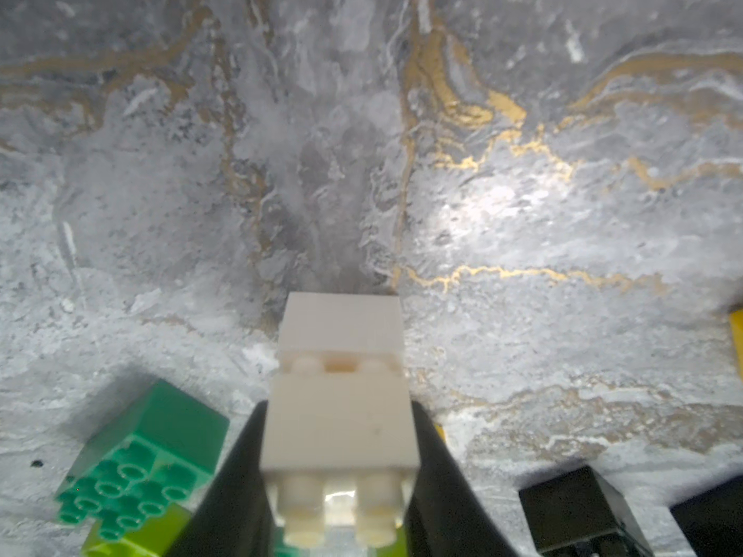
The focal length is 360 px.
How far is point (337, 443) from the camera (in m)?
0.069
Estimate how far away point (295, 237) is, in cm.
9.3
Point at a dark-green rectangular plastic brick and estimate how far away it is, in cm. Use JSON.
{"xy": [140, 468], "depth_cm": 11.1}
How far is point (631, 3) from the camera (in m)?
0.064
